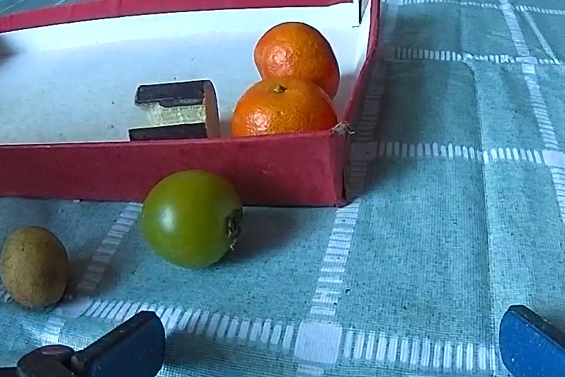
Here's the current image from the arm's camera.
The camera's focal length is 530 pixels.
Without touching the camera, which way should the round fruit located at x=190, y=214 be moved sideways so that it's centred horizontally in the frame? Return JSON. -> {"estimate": "right"}
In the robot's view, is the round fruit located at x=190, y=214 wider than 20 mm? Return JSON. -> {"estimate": true}
